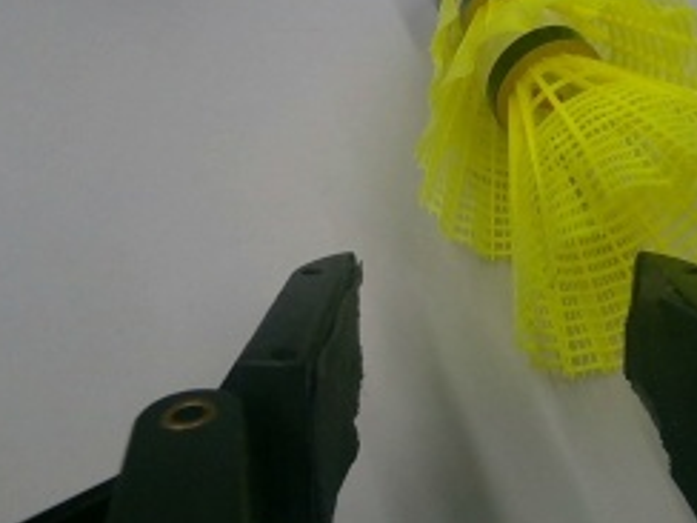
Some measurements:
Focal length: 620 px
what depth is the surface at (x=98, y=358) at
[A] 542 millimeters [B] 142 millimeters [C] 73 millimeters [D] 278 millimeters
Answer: B
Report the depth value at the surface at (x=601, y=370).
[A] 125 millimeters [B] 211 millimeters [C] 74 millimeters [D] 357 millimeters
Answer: A
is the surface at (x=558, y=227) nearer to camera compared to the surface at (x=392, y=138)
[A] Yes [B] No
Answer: A
